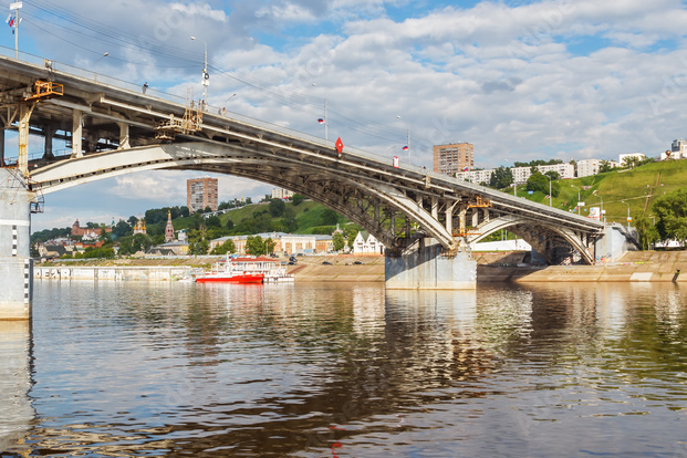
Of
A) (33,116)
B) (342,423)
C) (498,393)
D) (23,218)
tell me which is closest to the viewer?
(342,423)

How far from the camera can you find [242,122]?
189 ft

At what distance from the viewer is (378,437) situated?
15.5 meters

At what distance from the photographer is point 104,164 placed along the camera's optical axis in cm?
4584

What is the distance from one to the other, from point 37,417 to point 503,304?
174 feet

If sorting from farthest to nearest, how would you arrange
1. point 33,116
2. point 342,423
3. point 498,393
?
point 33,116
point 498,393
point 342,423

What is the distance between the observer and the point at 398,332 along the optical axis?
40.0 metres

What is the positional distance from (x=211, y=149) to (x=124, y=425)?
1697 inches

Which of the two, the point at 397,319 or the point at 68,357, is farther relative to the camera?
the point at 397,319

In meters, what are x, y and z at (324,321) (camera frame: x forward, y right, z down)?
(46.99, -1.30, 6.05)

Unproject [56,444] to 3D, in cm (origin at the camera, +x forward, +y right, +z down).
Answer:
(1415, -587, 442)

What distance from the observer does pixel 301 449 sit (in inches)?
566

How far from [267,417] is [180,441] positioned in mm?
3052

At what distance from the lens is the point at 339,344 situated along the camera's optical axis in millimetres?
33572

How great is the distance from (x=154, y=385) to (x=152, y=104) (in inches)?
1226

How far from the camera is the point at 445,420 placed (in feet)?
56.9

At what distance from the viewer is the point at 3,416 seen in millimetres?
16660

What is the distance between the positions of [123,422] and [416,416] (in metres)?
7.06

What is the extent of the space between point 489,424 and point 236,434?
5893mm

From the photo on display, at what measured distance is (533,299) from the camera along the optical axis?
2899 inches

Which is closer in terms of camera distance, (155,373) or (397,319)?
(155,373)

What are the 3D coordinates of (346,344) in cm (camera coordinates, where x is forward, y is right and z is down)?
(3364, 10, 540)

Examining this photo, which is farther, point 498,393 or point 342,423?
point 498,393
